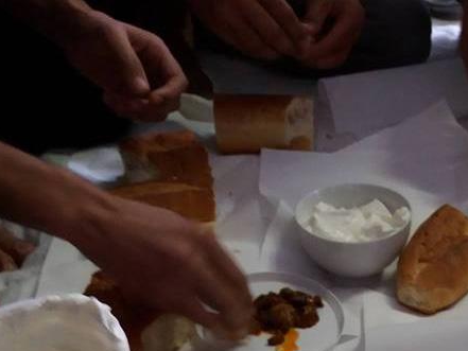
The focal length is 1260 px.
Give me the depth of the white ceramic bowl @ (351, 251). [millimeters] Around 1379 mm
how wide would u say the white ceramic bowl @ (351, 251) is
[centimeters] Around 12.3 cm
